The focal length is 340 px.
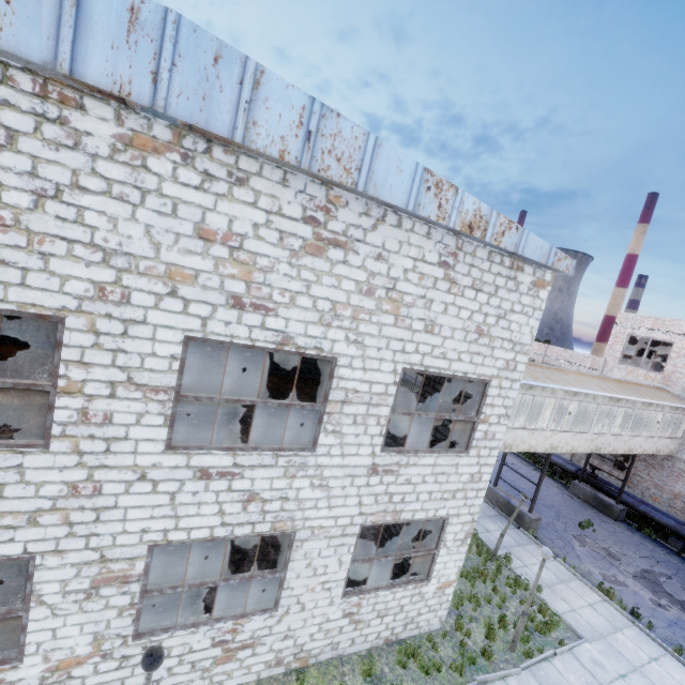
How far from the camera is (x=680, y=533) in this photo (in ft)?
60.4

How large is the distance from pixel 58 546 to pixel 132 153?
6.38 metres

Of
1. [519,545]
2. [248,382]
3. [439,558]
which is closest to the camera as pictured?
[439,558]

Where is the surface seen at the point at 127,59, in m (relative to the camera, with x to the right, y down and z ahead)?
(-2.79, -3.68, 4.45)

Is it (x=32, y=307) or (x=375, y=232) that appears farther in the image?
(x=375, y=232)

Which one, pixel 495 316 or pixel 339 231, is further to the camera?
pixel 495 316

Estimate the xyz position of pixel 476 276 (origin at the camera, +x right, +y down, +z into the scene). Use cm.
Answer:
(313, -153, 798)

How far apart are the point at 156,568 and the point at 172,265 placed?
30.1 ft

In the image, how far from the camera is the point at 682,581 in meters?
15.8

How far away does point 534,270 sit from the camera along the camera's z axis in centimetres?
869

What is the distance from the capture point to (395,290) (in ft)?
23.6

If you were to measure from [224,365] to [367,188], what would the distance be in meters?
12.1

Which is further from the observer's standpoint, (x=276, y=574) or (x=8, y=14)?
(x=276, y=574)

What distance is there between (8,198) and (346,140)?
489 centimetres

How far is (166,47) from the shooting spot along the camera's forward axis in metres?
4.58

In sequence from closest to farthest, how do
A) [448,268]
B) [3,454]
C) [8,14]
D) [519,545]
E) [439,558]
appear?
[8,14] < [3,454] < [448,268] < [439,558] < [519,545]

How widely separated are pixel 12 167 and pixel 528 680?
15.9 m

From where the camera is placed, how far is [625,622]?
12.5 metres

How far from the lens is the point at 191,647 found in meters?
7.13

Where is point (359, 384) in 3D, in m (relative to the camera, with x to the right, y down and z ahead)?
(0.36, 0.91, 7.35)

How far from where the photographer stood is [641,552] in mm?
17281

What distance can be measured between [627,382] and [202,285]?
76.0 feet

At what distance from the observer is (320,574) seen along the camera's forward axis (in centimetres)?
809
